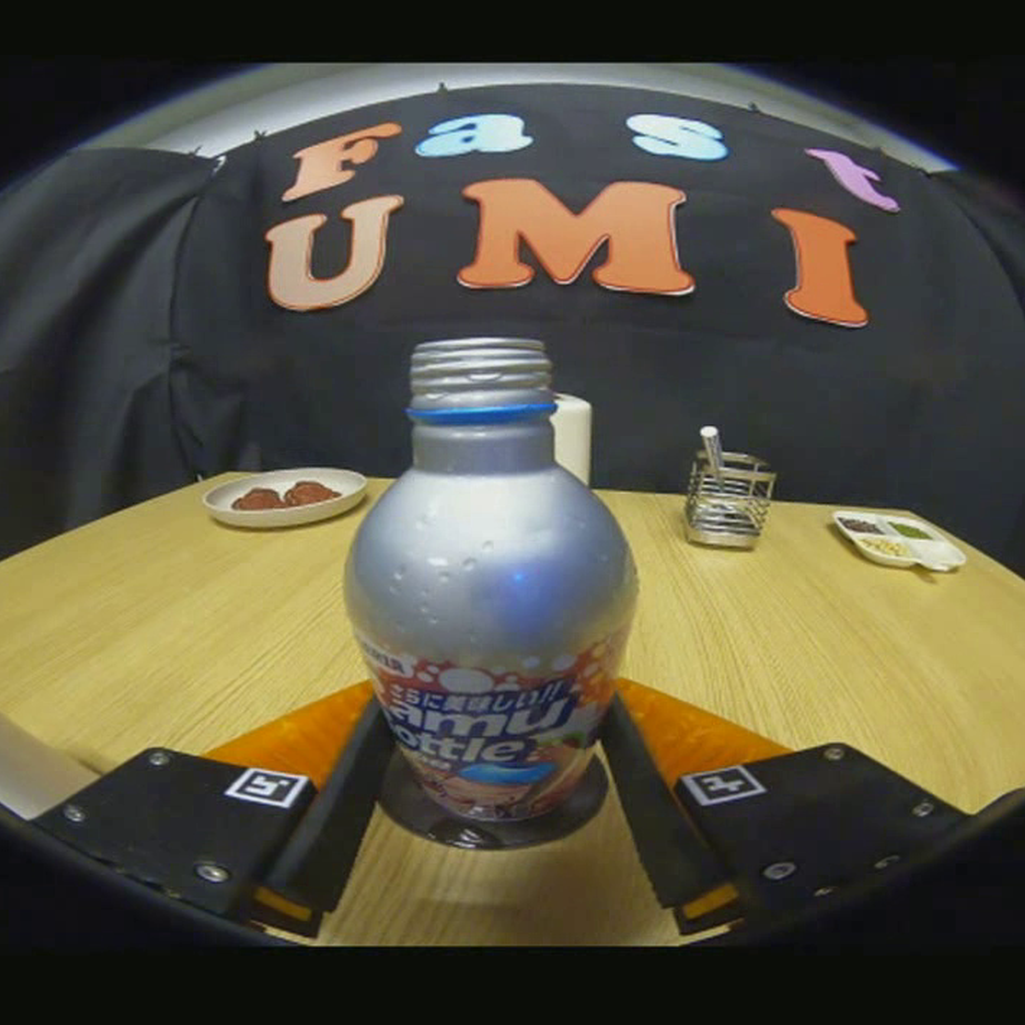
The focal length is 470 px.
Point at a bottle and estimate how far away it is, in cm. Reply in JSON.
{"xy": [493, 568], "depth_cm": 8.5}
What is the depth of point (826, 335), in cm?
51.2
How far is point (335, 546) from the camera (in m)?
0.477
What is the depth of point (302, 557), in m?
0.437
